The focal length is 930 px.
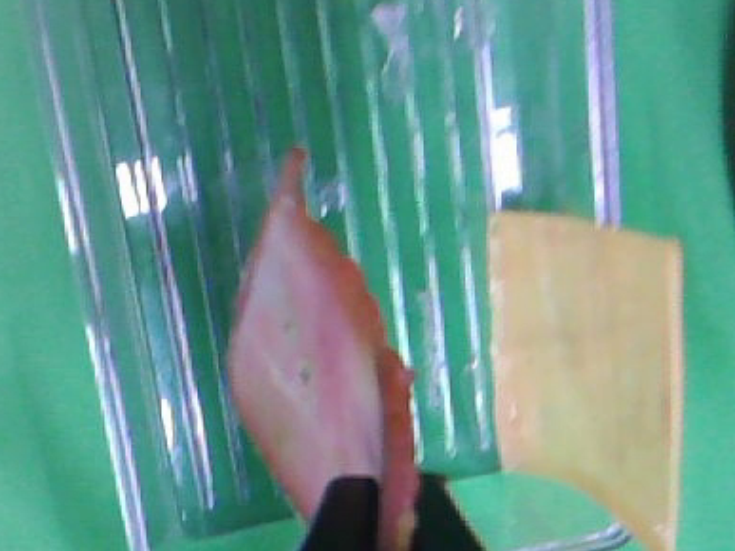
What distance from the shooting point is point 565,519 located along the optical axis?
12.43 inches

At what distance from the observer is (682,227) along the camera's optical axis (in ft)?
1.010

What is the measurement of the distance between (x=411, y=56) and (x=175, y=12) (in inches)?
2.72

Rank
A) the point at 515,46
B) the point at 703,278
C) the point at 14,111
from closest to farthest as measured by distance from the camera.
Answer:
the point at 14,111
the point at 515,46
the point at 703,278

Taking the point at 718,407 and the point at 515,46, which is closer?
the point at 515,46

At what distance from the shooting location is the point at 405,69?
283mm

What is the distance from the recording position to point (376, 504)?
0.349ft

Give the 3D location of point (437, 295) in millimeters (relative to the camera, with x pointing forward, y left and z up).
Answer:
(295, -22, -6)

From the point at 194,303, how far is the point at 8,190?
61 millimetres

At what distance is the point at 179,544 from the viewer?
29.1 cm

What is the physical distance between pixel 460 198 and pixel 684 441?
0.384 ft

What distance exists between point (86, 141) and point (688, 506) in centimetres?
23.1

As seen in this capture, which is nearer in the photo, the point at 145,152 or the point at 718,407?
the point at 145,152

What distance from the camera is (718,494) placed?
12.83 inches

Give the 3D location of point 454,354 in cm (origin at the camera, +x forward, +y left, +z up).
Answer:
(29.9, -2.8, -2.5)

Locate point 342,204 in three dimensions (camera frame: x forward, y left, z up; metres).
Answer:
(0.286, 0.008, 0.022)

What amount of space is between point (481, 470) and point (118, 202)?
0.142 m

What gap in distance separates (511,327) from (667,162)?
0.076 m

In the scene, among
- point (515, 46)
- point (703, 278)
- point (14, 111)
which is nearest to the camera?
point (14, 111)

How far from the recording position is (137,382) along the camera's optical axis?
28.2cm

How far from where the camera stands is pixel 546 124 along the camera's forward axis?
29.3 cm

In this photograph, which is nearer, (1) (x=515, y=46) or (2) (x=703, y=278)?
(1) (x=515, y=46)

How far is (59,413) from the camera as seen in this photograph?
11.03 inches
